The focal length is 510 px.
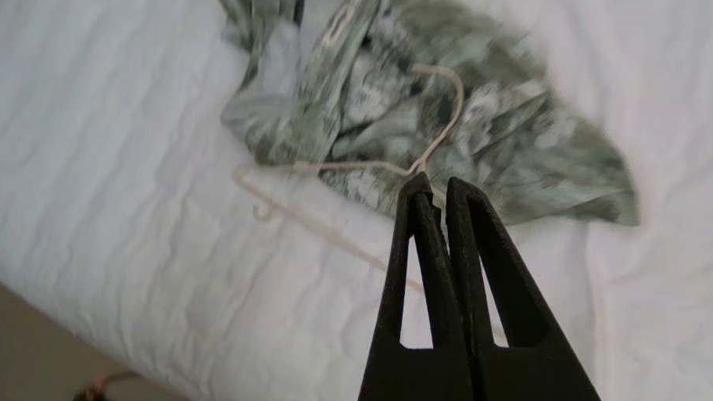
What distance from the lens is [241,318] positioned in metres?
0.605

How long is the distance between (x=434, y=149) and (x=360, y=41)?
150 mm

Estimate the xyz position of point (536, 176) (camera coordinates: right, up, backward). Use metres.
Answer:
(0.183, 0.025, -0.498)

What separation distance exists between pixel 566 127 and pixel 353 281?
0.283 meters

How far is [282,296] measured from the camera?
594 millimetres

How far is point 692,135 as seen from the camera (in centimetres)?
47.4

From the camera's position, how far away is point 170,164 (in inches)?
26.24

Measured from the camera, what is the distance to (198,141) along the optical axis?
2.155 feet

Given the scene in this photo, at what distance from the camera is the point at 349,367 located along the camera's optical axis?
55.8cm

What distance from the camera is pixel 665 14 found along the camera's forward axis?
495mm

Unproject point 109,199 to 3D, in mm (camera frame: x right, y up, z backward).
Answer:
(-322, 0, -689)

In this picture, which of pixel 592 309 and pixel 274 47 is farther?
pixel 274 47

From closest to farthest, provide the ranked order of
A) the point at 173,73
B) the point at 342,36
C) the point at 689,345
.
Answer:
the point at 689,345 < the point at 342,36 < the point at 173,73

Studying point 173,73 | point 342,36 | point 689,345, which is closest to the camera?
point 689,345

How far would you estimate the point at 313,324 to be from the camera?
57.8cm

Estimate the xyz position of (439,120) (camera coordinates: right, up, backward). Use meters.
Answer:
(0.085, 0.081, -0.509)

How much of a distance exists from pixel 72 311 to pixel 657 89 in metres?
0.754

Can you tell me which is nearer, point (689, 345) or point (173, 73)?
point (689, 345)

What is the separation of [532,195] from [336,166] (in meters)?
0.215

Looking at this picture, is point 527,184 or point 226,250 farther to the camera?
point 226,250

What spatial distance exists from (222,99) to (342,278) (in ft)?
0.905

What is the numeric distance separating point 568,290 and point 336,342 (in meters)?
0.259

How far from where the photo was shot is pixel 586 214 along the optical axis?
0.490 meters
